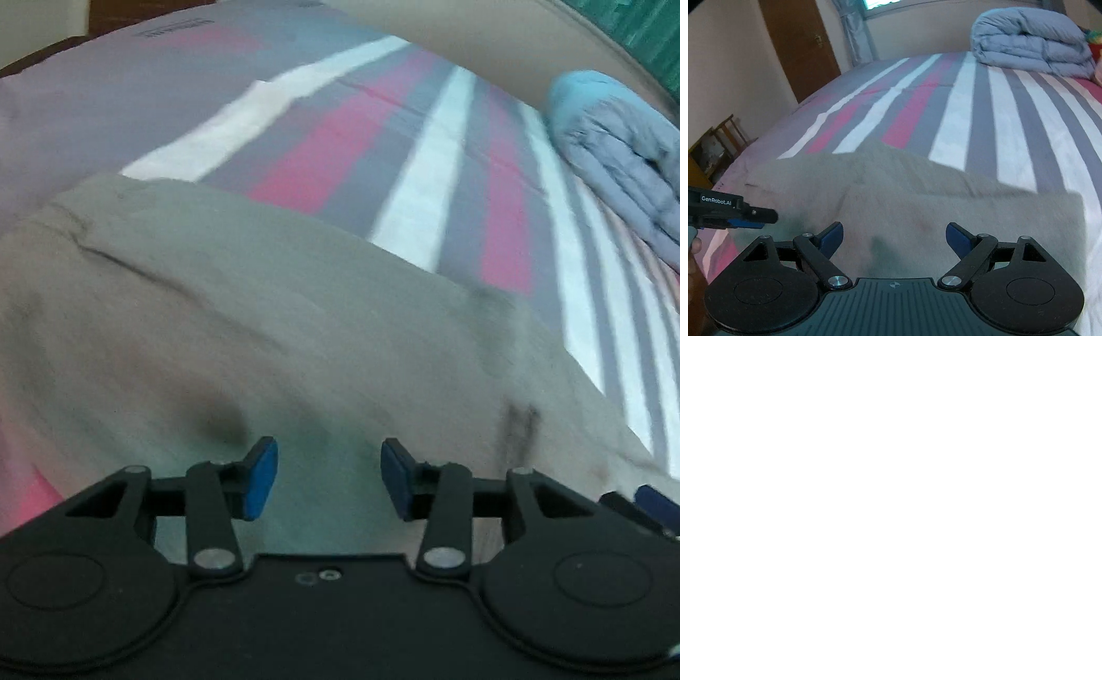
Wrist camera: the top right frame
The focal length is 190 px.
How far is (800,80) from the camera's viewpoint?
189.2 cm

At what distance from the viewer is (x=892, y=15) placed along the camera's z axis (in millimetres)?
1144

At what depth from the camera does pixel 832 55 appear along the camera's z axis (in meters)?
1.554

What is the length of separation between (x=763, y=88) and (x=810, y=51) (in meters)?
0.739

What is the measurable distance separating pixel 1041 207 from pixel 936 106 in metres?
0.296

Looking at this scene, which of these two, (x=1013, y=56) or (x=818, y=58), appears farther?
(x=818, y=58)

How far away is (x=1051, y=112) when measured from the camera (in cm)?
27.5

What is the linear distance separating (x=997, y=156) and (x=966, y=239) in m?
0.187

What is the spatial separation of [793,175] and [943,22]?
1.519 metres

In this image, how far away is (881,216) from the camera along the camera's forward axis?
21.6 centimetres

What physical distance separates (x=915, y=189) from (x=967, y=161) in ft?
0.273

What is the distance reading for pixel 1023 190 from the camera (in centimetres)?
19.6

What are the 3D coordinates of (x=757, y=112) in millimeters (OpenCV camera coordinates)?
(-1607, -791, 1711)

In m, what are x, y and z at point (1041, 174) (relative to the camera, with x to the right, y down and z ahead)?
(0.191, -0.009, 0.201)

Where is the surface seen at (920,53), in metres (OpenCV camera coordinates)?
(0.199, -1.036, 1.311)

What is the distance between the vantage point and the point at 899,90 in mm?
512

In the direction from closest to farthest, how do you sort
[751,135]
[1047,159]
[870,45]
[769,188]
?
[1047,159]
[769,188]
[870,45]
[751,135]

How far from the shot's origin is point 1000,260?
3.21 inches

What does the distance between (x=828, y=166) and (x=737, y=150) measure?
192.3 centimetres

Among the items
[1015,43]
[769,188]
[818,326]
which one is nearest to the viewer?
[818,326]

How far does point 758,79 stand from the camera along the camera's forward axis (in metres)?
1.589

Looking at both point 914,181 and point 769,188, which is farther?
point 769,188

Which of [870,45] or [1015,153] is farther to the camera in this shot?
[870,45]
